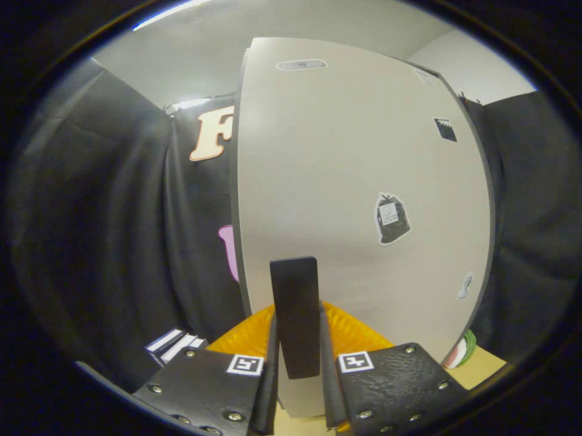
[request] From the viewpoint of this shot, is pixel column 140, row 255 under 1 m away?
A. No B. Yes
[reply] B
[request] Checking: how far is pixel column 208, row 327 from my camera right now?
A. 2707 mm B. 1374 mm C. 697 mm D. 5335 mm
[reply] C
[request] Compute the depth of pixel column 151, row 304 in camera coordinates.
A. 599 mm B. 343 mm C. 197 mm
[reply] A
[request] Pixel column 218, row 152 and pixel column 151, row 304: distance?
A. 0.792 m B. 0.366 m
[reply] A
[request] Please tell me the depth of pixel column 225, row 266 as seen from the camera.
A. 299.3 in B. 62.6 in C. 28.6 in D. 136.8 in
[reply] C
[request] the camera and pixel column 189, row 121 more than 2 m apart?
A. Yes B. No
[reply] B
